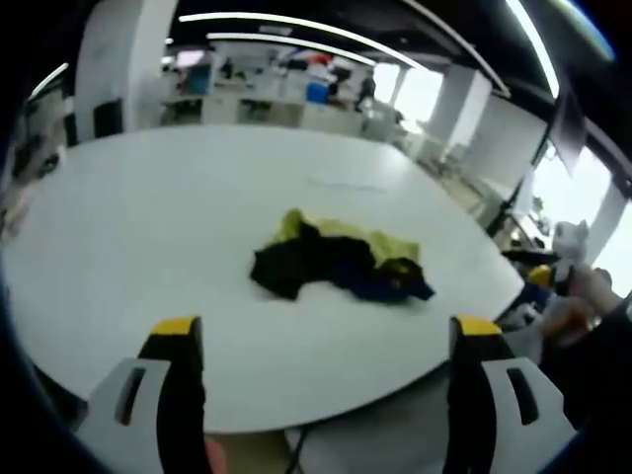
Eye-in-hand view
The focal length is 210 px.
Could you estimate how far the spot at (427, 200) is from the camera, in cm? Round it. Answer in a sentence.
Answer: Its depth is about 78 cm.
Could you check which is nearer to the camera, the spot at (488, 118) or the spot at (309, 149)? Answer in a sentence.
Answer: The closer one is the spot at (309, 149).
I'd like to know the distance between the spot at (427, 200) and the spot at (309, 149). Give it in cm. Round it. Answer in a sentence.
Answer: I'd say 54 cm.
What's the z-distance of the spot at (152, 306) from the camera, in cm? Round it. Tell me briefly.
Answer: Around 24 cm.
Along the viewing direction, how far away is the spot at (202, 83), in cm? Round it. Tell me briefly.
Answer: 150 cm, roughly.
